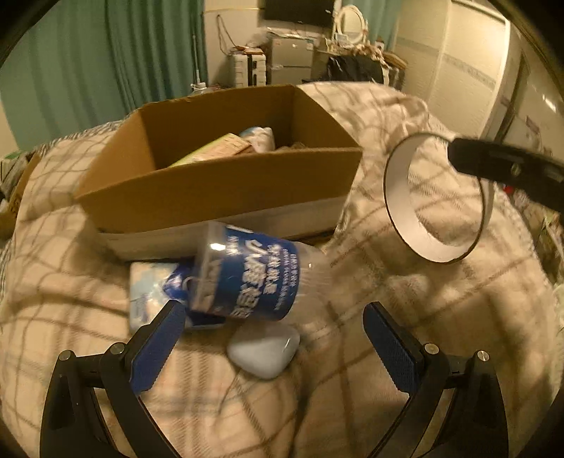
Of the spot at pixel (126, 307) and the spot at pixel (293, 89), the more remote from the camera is the spot at pixel (293, 89).
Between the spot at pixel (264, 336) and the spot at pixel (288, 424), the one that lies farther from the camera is the spot at pixel (264, 336).
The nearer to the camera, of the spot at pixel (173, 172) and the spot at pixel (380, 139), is the spot at pixel (173, 172).
